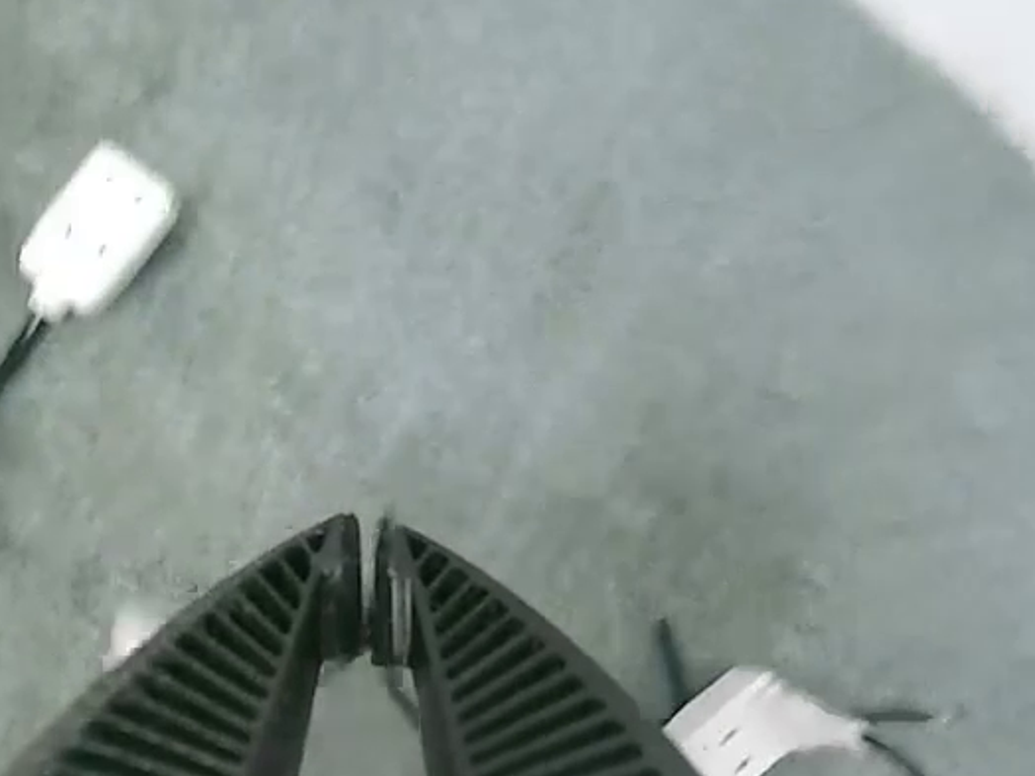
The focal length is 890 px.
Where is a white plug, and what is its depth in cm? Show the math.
Pixel: (105, 224)
Edge pixels: (35, 313), (147, 168)
Apparent size = √((147 − 35)² + (313 − 168)²) = 183 px
True size ≈ 6.1 cm
Depth = focal length × true size / apparent size = 890 × 6.1 / 183 = 29.7 cm
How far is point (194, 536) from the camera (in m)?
0.305
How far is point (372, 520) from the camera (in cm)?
32.2
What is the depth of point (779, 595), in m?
0.362
